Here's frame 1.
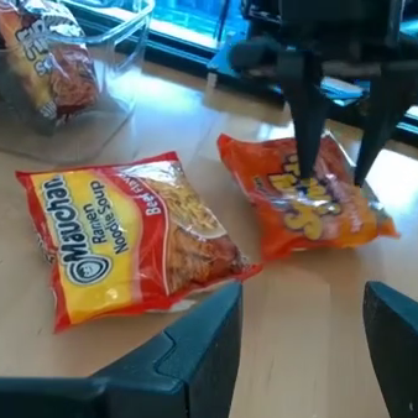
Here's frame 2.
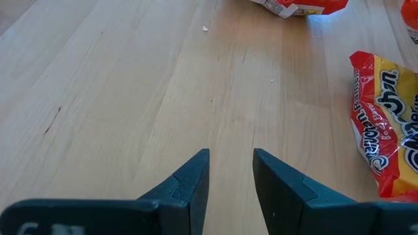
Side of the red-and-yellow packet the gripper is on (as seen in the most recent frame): left
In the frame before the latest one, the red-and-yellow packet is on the left.
